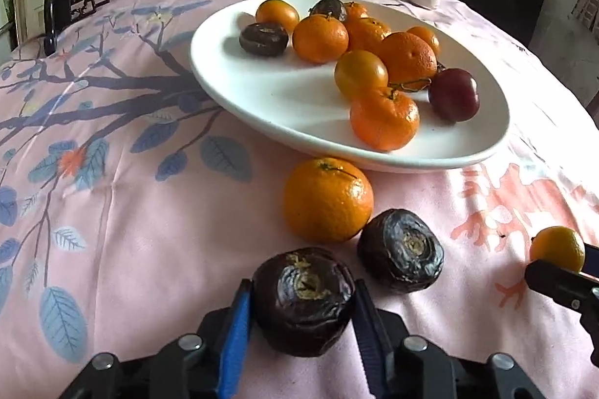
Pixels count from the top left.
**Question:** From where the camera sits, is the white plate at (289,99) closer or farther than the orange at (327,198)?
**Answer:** farther

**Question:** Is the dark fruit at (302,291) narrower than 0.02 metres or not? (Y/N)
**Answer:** N

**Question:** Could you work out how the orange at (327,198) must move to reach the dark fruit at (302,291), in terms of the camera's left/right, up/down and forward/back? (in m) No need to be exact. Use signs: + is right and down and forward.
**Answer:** (-0.01, 0.03, -0.02)

